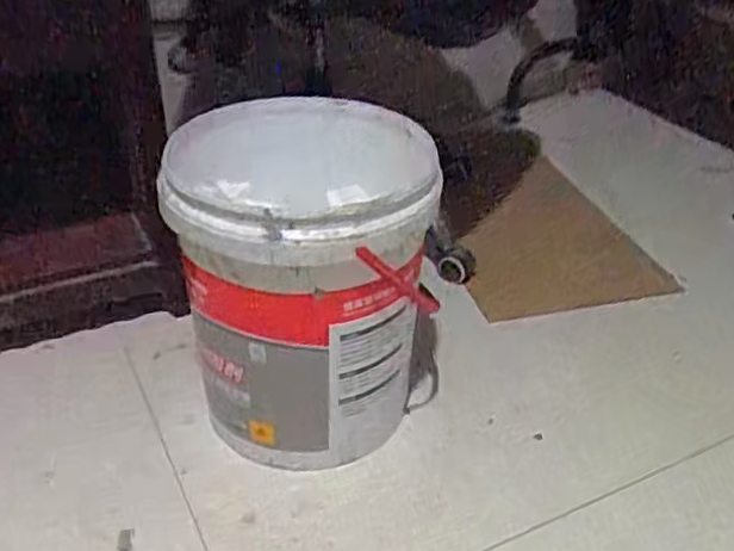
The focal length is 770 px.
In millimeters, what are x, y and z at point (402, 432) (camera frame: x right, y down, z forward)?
(46, 205, 1006)

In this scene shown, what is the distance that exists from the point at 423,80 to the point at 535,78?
505mm

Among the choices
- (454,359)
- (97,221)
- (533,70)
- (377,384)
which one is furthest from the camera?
(533,70)

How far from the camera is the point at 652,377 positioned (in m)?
1.118

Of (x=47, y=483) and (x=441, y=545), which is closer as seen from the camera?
(x=441, y=545)

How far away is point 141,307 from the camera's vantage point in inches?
45.04

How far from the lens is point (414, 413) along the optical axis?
1.039 meters

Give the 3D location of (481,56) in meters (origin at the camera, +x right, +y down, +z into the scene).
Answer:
(0.200, -0.380, 1.337)

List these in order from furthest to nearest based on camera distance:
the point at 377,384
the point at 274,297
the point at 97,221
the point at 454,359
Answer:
1. the point at 454,359
2. the point at 97,221
3. the point at 377,384
4. the point at 274,297

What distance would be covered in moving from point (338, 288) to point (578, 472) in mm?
405

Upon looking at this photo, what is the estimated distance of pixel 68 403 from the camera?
1.115 metres

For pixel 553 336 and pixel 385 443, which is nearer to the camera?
pixel 385 443

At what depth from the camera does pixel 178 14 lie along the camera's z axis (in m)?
1.164

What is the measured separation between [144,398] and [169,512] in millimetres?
230

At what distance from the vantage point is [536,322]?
1.220m

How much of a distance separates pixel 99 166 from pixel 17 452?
44.4 centimetres

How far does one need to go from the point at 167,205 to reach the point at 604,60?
1320 millimetres

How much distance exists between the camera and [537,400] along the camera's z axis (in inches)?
41.33

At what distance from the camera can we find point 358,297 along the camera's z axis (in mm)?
816

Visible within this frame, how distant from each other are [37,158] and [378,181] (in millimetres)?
424

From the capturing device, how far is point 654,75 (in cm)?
181.1

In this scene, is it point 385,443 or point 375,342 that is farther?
point 385,443

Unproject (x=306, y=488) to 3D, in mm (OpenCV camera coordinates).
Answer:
(-73, 259, 938)
